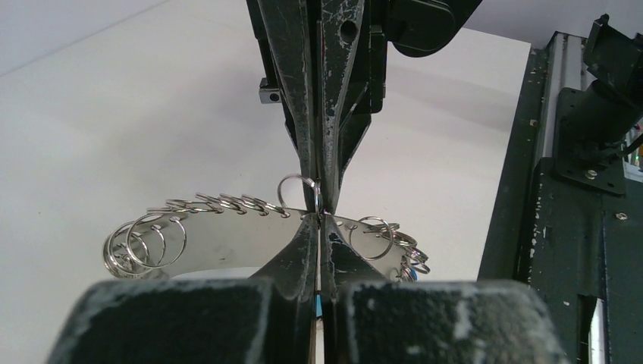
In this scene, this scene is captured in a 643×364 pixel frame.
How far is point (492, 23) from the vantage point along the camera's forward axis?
646 mm

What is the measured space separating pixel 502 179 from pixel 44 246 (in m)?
0.481

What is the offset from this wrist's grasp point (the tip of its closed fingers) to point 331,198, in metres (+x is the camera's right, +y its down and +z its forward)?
(0.006, -0.011, -0.002)

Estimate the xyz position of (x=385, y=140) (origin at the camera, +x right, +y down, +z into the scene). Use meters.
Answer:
(0.077, -0.055, 0.410)

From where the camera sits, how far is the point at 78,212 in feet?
1.079

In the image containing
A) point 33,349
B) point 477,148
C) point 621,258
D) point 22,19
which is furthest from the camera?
point 22,19

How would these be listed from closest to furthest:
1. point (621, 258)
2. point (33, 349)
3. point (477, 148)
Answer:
point (33, 349) → point (621, 258) → point (477, 148)

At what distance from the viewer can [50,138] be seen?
15.65 inches

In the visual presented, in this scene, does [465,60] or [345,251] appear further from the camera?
[465,60]

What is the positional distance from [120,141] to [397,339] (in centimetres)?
45.3

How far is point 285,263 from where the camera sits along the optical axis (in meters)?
0.090

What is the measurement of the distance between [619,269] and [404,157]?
8.94 inches

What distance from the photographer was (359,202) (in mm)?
346

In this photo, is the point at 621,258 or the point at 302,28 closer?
the point at 302,28

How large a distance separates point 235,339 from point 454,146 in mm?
417

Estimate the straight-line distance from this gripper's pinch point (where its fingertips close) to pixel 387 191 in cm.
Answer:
22.0

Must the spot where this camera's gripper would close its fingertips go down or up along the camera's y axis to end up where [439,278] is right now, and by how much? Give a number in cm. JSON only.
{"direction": "down", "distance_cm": 6.7}

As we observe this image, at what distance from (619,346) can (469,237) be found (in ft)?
0.437

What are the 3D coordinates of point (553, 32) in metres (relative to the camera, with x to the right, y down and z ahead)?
(0.433, -0.288, 0.611)

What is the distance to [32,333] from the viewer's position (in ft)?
0.836

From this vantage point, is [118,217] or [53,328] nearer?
[53,328]

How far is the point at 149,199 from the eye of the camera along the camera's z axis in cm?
34.3

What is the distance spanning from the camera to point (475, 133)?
424 millimetres

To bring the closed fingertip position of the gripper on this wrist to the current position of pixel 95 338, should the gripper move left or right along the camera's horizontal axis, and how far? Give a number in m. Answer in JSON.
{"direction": "left", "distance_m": 0.019}

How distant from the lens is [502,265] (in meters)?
0.311

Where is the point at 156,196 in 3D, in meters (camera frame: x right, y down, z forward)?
(-0.178, 0.013, 0.345)

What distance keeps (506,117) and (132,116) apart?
0.505m
